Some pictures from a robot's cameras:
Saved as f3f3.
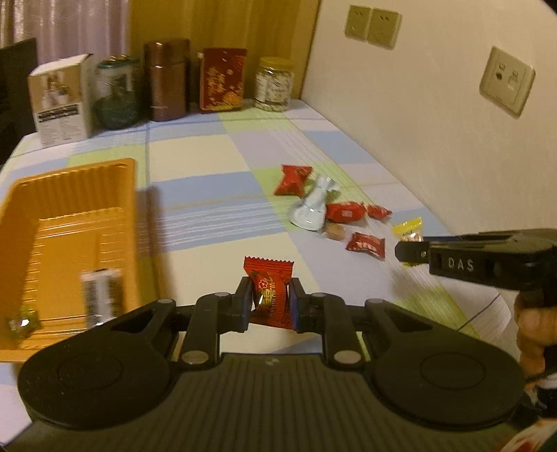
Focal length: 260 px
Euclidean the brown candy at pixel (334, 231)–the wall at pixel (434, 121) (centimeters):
29.7
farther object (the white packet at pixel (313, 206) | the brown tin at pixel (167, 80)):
brown tin
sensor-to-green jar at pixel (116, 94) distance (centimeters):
45.1
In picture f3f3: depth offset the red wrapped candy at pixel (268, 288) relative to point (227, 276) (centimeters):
-13.5
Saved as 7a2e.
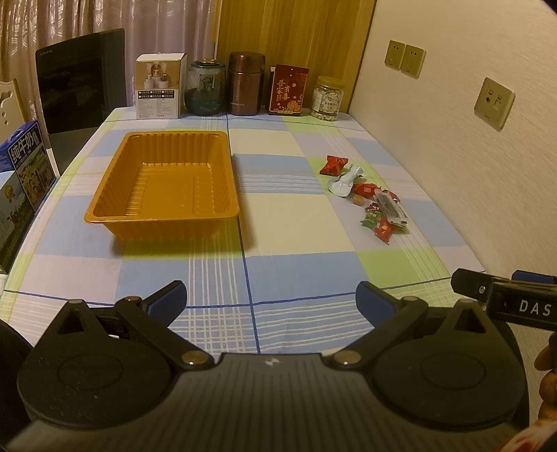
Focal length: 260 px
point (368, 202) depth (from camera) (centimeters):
50.8
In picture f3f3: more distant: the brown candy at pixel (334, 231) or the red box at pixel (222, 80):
red box
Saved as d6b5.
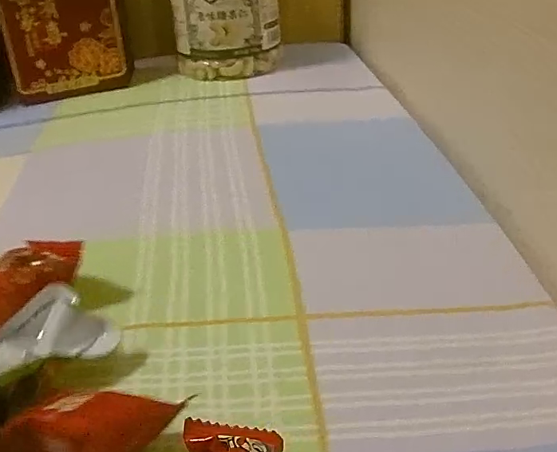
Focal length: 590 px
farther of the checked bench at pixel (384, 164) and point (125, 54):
point (125, 54)
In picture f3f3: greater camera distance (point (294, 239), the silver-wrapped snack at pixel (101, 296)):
point (294, 239)
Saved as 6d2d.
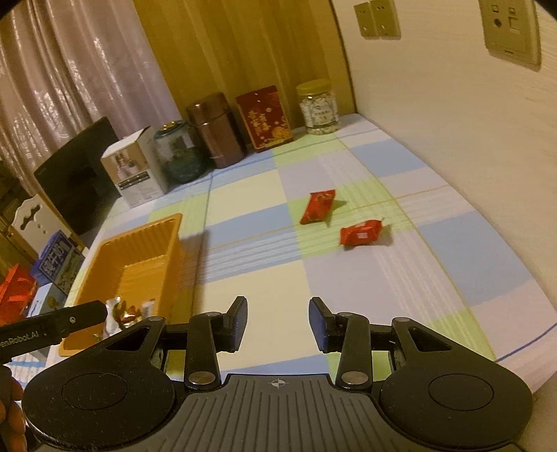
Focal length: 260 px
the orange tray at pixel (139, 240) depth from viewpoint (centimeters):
46.9
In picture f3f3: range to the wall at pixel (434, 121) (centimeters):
38.9
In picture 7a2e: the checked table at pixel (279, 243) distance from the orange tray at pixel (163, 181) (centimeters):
25.7
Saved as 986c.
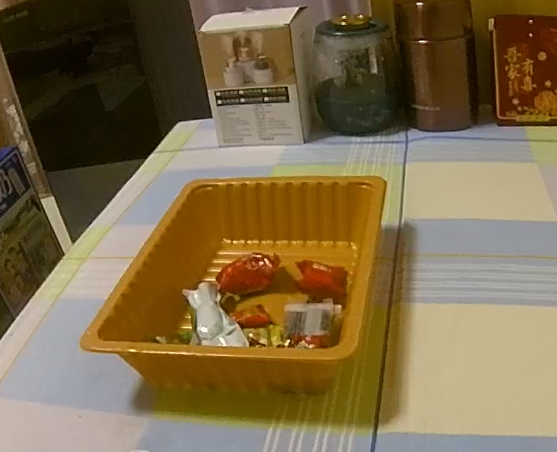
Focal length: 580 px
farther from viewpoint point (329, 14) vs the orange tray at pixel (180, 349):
point (329, 14)
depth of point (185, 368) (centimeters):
43.5
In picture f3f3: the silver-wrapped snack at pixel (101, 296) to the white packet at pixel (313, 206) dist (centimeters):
29.2
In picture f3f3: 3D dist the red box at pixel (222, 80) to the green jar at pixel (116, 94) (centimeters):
25.5
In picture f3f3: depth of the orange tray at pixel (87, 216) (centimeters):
31.5
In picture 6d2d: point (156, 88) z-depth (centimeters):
126.0
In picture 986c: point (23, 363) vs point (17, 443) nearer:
point (17, 443)
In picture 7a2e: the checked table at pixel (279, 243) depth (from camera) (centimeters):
39.8
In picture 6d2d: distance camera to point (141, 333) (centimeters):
7.9
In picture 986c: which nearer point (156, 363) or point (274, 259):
point (156, 363)
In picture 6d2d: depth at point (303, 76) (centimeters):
64.4
